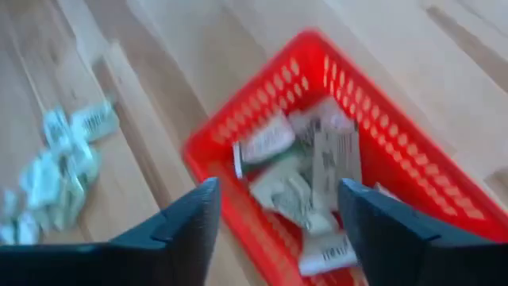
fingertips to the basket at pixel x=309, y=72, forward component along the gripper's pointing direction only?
About 9.1 cm, forward only.
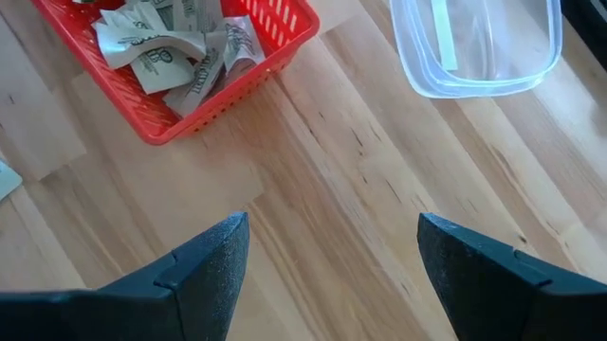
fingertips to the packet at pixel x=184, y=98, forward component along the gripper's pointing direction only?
About 11.2 cm, forward only.
